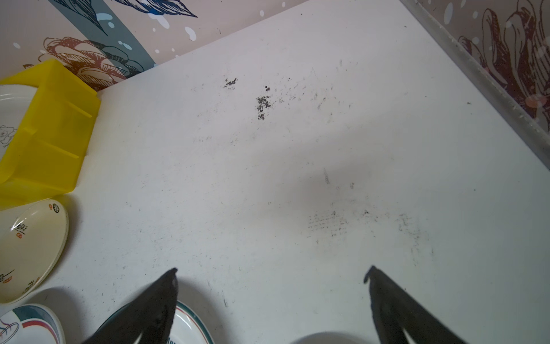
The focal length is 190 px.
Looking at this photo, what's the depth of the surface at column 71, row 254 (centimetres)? About 31.0 cm
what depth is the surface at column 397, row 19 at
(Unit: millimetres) About 330 mm
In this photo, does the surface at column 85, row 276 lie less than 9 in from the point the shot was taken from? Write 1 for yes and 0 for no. 0
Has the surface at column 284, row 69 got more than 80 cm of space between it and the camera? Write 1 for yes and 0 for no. 0
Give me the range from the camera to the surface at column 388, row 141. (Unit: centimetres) About 25.5 cm
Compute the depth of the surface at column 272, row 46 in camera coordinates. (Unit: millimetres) About 383 mm
